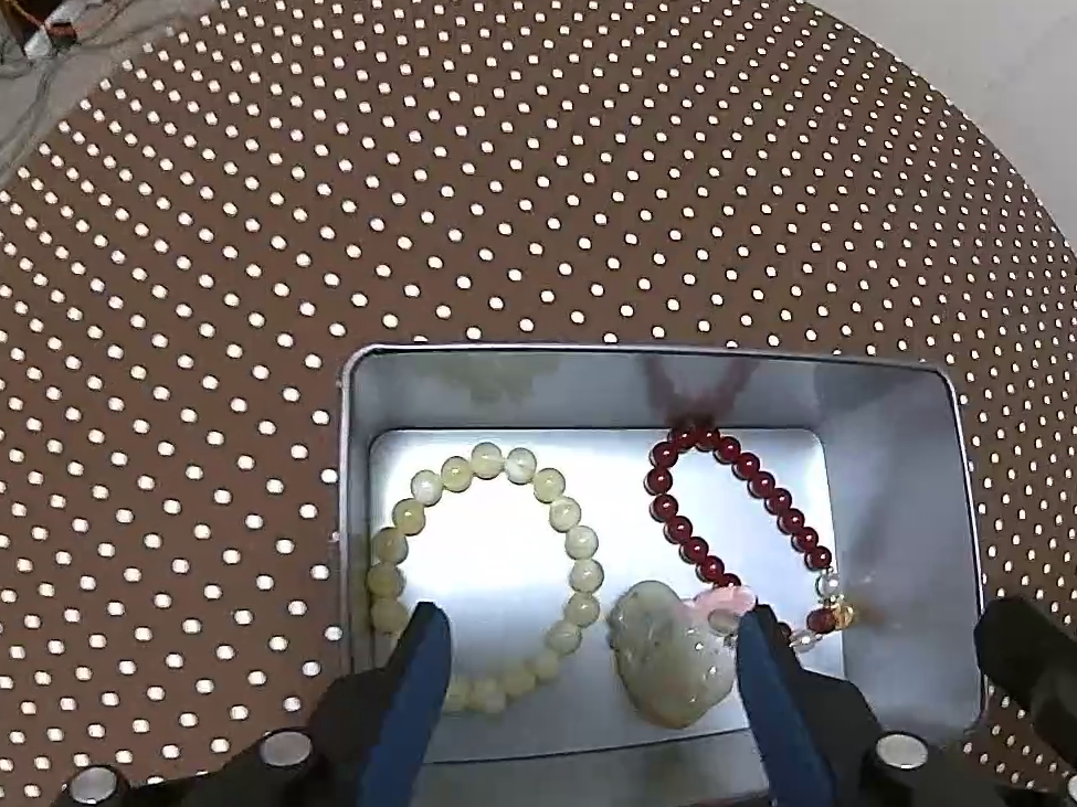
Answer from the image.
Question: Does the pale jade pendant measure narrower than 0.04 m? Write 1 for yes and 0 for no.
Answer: 1

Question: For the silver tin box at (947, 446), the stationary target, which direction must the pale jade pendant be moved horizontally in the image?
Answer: right

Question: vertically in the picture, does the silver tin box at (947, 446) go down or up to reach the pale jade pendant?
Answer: down

